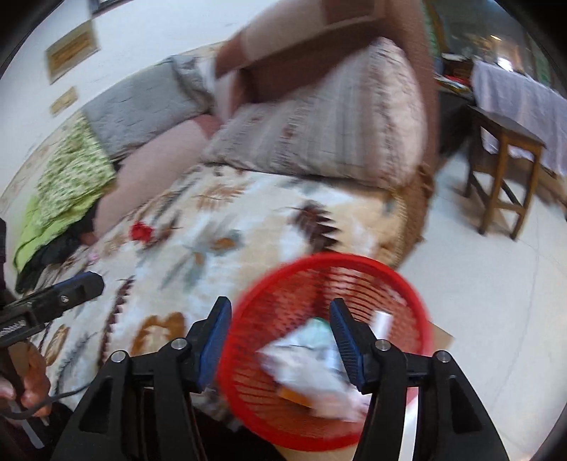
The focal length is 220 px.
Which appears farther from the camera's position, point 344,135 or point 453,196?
point 453,196

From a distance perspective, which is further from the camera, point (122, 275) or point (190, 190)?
point (190, 190)

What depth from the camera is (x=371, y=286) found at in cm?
23.0

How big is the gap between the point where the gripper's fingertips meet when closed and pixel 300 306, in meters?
0.158

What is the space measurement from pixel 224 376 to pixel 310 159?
376mm

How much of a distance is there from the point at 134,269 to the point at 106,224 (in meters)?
0.495

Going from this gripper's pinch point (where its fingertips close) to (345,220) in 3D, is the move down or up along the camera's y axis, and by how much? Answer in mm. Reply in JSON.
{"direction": "up", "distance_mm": 75}

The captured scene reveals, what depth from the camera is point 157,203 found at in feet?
2.073

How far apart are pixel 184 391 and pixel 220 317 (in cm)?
4.7

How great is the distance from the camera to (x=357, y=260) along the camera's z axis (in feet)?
0.764

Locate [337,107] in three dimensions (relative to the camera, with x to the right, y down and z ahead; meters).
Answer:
(0.108, -0.257, 0.336)

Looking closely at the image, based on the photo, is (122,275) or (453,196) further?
(453,196)

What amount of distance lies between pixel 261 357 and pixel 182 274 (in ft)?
0.588

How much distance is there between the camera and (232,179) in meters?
0.547

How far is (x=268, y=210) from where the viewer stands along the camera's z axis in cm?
37.2

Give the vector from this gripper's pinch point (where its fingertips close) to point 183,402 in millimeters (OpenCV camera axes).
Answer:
(-29, 9, -83)

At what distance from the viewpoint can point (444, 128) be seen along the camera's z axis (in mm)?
808

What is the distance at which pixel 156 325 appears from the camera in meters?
0.261

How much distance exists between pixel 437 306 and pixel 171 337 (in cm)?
70.6

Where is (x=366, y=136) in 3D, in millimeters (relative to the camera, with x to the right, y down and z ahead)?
(136, -170, 290)

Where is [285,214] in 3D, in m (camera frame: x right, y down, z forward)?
(0.009, -0.051, 0.352)

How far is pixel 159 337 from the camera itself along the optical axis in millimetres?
249

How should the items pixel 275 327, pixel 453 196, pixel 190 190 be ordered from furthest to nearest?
1. pixel 453 196
2. pixel 190 190
3. pixel 275 327

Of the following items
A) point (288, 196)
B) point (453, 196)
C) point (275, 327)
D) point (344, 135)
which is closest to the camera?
point (275, 327)

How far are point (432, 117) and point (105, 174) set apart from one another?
41.93 inches

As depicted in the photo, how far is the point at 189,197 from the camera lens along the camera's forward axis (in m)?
0.544

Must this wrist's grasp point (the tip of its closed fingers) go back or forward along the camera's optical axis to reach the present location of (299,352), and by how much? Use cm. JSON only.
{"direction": "forward", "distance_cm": 8.6}
